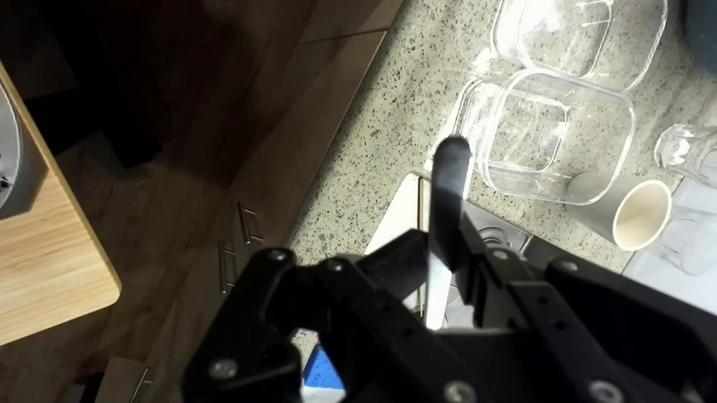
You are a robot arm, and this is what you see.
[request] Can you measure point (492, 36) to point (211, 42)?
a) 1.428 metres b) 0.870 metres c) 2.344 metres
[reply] b) 0.870 metres
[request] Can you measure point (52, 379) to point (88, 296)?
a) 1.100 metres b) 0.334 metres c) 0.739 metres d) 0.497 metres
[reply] a) 1.100 metres
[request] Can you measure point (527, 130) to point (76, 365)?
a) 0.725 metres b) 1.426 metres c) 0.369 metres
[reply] b) 1.426 metres
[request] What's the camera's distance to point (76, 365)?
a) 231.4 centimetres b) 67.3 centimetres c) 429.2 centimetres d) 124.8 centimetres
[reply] d) 124.8 centimetres
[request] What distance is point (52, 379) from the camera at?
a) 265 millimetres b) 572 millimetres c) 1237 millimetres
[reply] c) 1237 millimetres
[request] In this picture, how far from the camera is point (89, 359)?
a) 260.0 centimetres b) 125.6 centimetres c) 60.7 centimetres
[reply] b) 125.6 centimetres
